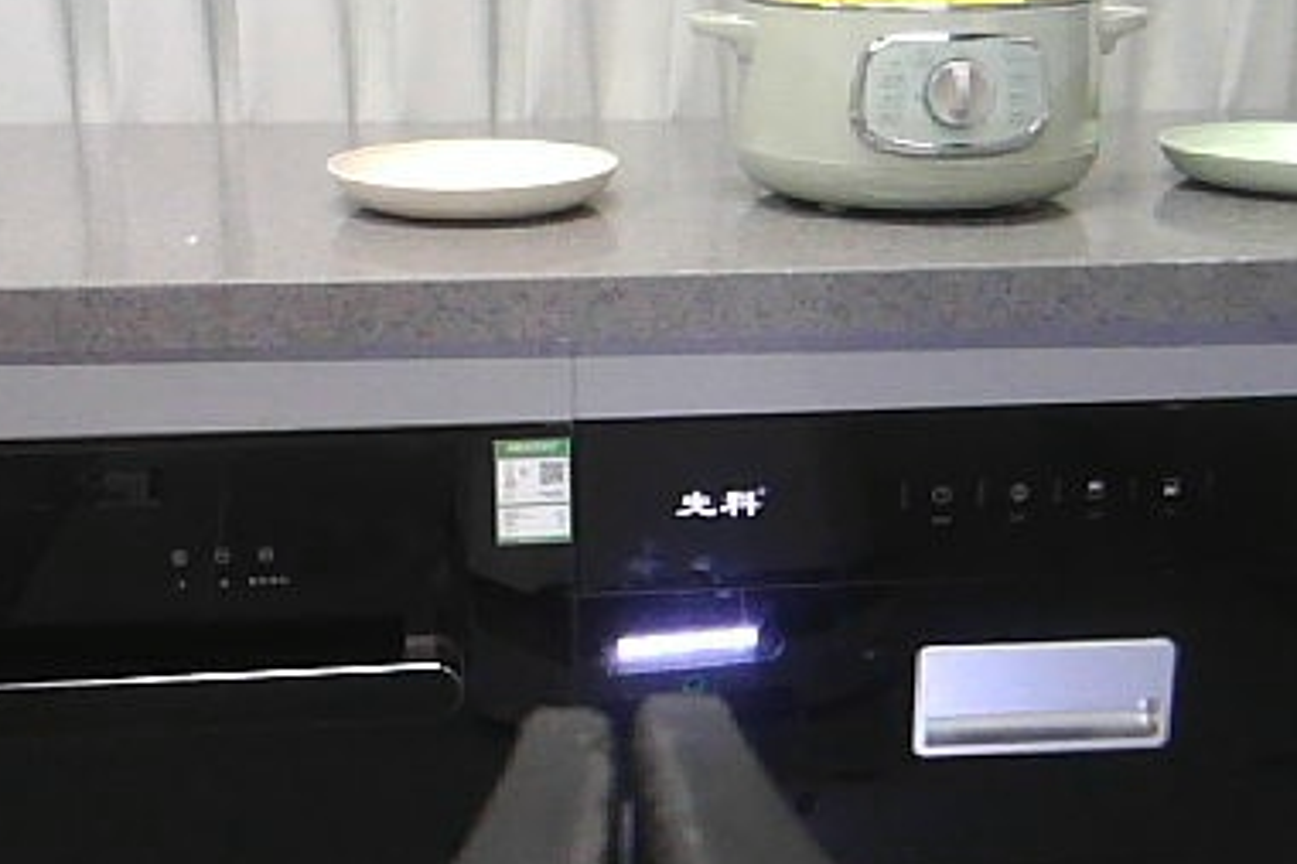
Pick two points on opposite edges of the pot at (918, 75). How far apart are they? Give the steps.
Physical span ≈ 12.3 cm
Endpoints: (917, 4), (922, 209)
Span in pixels = √((922 - 917)² + (209 - 4)²) = 205 px
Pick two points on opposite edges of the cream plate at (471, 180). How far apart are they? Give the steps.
Physical span ≈ 16.8 cm
Endpoints: (339, 180), (605, 180)
Span in pixels = 605 - 339 = 266 px
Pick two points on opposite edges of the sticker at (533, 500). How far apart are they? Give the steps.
Physical span ≈ 6.3 cm
Endpoints: (530, 437), (535, 543)
Span in pixels = √((535 - 530)² + (543 - 437)²) = 106 px
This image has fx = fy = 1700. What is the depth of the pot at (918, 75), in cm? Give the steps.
Depth = focal length · physical span / span in pixels = 1700 · 12.3 / 205 = 102.0 cm
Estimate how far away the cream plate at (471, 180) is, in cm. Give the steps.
Depth = focal length · physical span / span in pixels = 1700 · 16.8 / 266 = 107.4 cm
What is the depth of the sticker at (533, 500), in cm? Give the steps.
Depth = focal length · physical span / span in pixels = 1700 · 6.3 / 106 = 101.0 cm
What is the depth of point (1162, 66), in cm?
158.2
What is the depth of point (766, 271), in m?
0.949
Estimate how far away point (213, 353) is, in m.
0.938
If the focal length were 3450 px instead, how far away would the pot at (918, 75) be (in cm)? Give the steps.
Depth = focal length · physical span / span in pixels = 3450 · 12.3 / 205 = 207.0 cm
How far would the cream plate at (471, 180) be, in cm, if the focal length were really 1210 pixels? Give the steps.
Depth = focal length · physical span / span in pixels = 1210 · 16.8 / 266 = 76.4 cm
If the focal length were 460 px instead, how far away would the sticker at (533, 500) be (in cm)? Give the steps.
Depth = focal length · physical span / span in pixels = 460 · 6.3 / 106 = 27.3 cm
